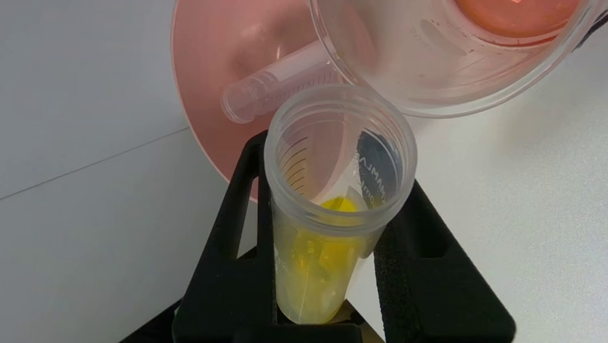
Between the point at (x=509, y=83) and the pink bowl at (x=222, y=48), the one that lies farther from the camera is the pink bowl at (x=222, y=48).
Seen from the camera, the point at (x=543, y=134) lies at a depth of 19 cm.
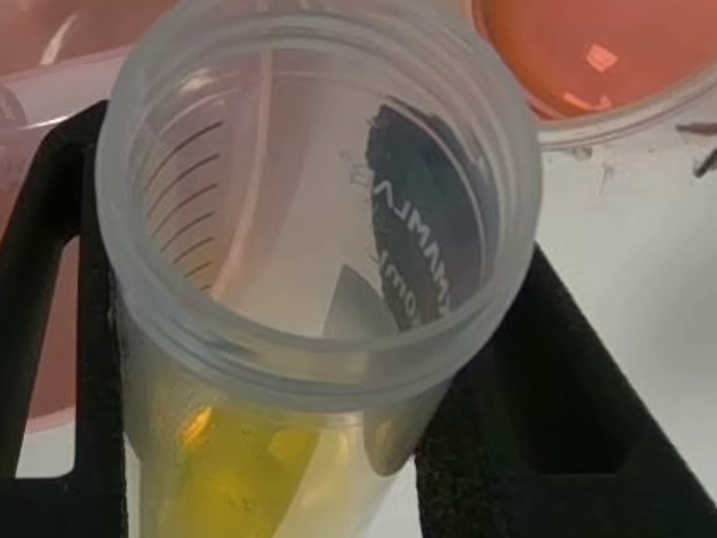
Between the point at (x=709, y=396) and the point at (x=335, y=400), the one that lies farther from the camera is the point at (x=709, y=396).
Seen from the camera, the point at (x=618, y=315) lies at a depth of 27 cm.
